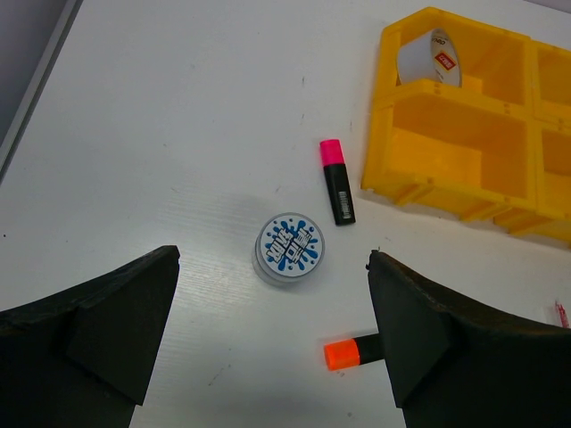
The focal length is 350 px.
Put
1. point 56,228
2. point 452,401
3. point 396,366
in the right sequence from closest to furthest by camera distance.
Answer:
point 452,401
point 396,366
point 56,228

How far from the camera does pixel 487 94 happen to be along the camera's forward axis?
492 mm

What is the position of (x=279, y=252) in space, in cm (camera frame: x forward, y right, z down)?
(32.2, -0.5, 3.3)

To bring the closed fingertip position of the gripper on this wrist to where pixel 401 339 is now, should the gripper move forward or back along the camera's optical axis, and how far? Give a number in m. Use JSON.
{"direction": "back", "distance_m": 0.043}

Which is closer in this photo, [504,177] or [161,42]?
[504,177]

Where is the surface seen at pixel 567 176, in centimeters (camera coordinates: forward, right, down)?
(48.3, 39.4, -5.6)

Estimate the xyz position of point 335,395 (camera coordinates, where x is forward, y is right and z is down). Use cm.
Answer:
(36.0, 5.1, 18.4)

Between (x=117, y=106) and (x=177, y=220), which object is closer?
(x=177, y=220)

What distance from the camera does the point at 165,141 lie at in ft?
1.345

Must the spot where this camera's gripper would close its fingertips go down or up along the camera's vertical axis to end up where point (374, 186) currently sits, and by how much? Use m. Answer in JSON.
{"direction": "up", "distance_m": 0.051}

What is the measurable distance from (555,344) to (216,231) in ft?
1.185

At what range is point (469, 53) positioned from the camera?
1.548 feet

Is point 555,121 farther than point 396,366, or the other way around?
point 555,121

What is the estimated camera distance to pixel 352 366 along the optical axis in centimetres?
36.0

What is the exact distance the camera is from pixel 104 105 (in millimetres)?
411

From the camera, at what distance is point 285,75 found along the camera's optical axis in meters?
0.462

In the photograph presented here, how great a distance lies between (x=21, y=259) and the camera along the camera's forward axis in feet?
1.151

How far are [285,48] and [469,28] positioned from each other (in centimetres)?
23.5

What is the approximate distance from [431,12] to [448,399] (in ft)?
1.579

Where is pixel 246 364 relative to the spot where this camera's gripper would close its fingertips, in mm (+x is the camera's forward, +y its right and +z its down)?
(206, -34, 133)

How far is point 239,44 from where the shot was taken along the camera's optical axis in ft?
1.525

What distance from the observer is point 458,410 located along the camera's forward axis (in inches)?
2.94

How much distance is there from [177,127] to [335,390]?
0.343 meters

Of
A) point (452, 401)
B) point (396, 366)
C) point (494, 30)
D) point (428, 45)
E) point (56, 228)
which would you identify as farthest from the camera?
point (494, 30)

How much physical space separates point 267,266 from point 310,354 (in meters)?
0.120

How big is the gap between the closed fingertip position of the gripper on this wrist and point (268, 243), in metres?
0.174

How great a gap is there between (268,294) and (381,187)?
0.176m
